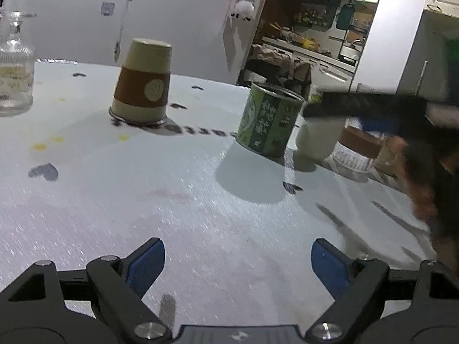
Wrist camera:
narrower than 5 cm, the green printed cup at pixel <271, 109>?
No.
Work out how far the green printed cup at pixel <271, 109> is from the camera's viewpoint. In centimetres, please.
Around 36.3 cm.
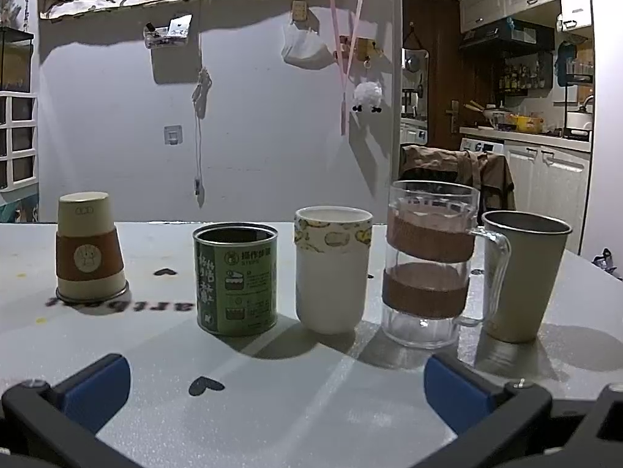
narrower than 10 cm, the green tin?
Yes.
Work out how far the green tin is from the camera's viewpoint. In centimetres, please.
Around 35.6 cm.
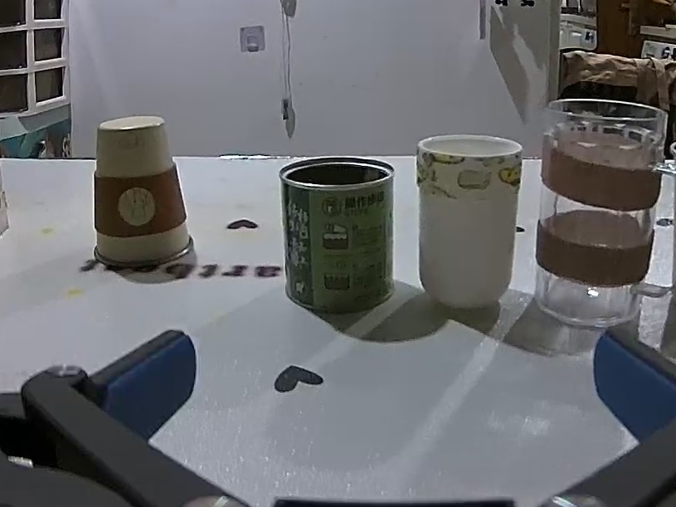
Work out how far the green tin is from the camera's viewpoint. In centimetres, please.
Around 35.6 cm.
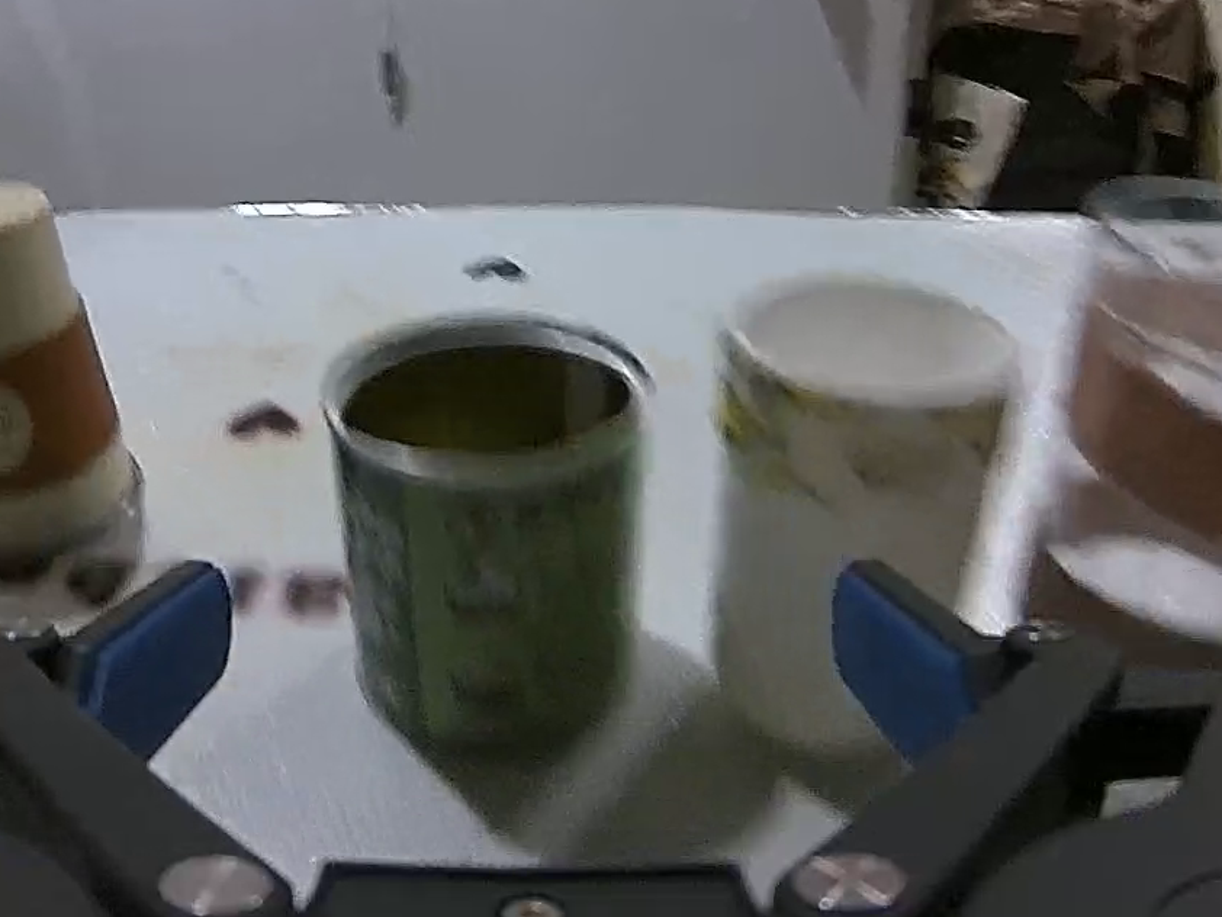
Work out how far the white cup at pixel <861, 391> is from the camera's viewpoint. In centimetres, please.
Around 19.0 cm.
